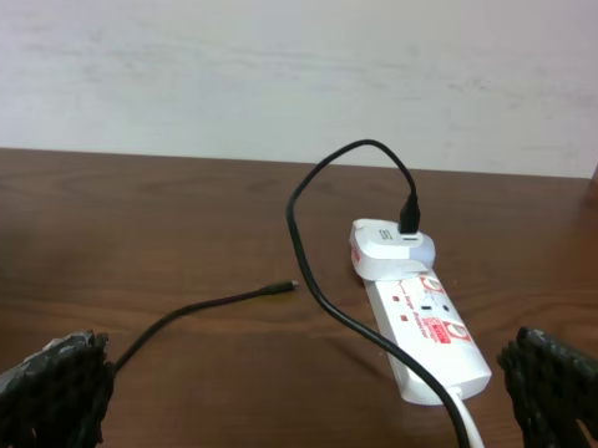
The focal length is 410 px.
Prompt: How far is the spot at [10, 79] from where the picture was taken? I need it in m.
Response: Maybe 0.530 metres.

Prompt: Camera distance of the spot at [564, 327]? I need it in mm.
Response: 354 millimetres, roughly.

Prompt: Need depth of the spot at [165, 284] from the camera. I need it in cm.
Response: 36.3 centimetres or so.

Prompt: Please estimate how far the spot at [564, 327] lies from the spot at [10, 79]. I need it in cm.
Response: The distance is about 70.2 centimetres.

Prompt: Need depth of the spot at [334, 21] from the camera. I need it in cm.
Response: 52.3 centimetres or so.

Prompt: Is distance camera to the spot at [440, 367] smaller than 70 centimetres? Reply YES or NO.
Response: YES.

